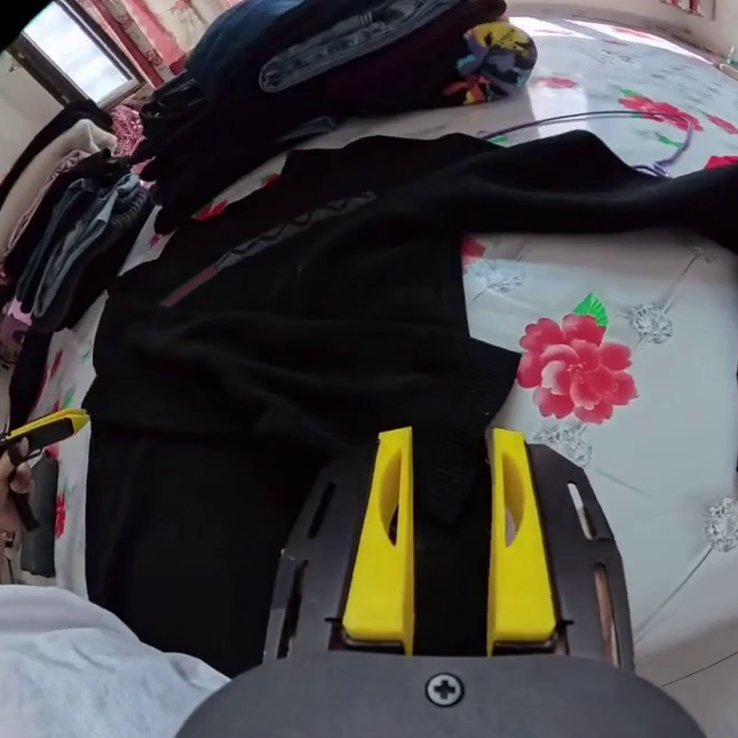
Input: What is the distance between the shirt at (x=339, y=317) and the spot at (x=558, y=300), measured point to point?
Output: It comes to 16.8 centimeters.
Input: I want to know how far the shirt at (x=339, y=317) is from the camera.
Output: That's 25.9 centimeters.
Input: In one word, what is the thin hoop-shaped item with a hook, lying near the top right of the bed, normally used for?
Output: Hanging
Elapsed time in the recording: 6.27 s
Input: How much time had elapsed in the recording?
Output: The elapsed time was 6.27 seconds.
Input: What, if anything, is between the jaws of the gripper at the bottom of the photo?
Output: Part of the black knitted garment lies between the jaws, though they look open rather than clamped on it.
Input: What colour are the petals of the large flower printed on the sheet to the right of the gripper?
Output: The petals are red.
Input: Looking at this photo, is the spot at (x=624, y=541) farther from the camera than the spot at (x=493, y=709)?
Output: Yep.
